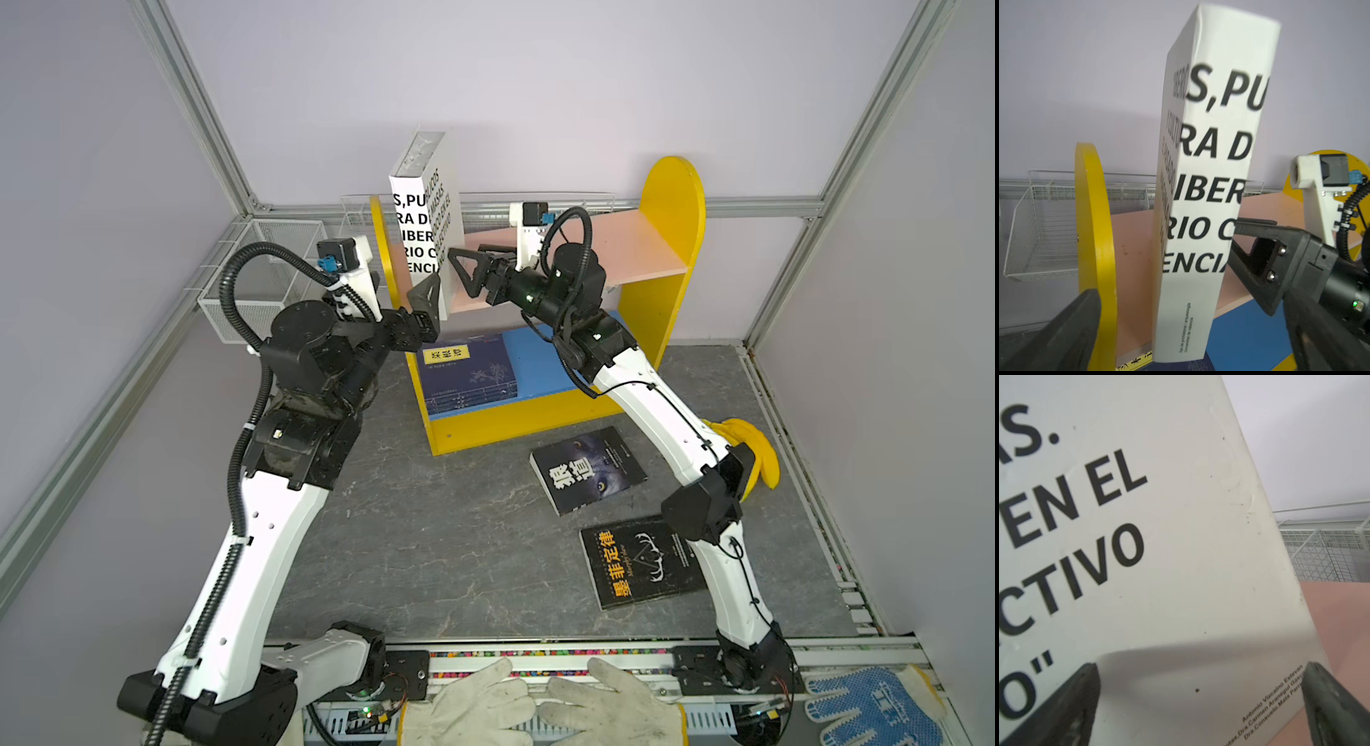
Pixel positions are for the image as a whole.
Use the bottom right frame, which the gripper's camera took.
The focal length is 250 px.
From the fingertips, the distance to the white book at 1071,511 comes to 7.6 cm.
